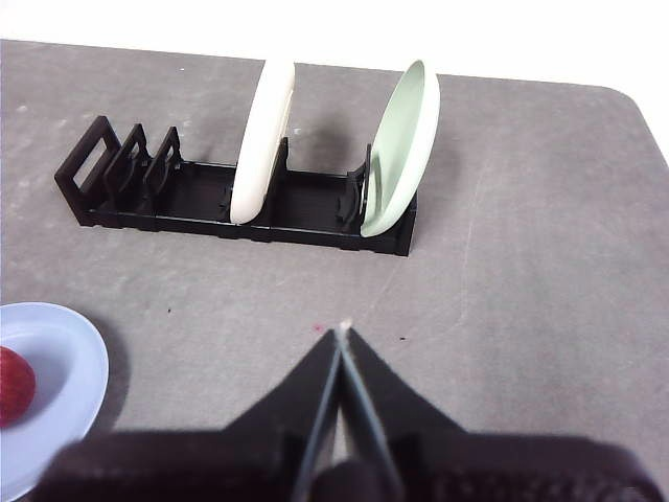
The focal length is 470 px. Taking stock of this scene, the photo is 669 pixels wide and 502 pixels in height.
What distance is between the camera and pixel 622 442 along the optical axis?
1.410 feet

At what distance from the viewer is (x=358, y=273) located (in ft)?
1.791

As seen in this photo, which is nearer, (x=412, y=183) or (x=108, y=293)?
(x=412, y=183)

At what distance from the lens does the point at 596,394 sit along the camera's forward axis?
0.459 meters

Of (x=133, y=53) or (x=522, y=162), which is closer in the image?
(x=522, y=162)

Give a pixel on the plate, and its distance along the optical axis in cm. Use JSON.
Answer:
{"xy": [63, 366], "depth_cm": 45.5}

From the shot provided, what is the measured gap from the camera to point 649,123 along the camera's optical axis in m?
0.801

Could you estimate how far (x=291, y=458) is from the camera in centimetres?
6.3

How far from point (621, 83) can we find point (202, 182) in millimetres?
712

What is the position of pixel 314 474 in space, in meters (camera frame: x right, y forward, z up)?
(-0.005, 0.087, -0.041)

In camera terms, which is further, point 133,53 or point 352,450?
point 133,53

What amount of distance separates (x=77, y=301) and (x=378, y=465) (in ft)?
1.678

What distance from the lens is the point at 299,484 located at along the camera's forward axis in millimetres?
72

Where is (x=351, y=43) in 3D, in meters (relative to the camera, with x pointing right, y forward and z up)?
(0.015, 0.798, 0.348)

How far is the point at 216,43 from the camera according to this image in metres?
0.821

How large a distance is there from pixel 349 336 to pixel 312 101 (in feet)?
2.234

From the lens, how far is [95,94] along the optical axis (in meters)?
0.739

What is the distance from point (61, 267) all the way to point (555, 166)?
652mm
